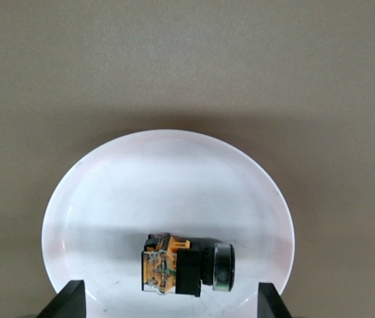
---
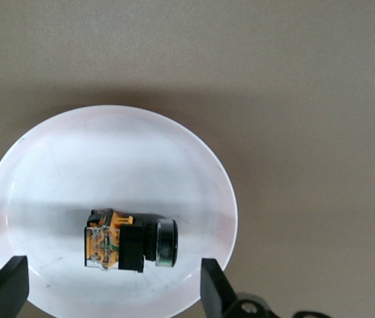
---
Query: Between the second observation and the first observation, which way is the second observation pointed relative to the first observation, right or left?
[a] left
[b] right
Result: b
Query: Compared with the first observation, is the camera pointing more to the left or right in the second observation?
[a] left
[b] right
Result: b
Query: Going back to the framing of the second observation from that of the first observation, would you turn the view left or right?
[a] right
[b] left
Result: a
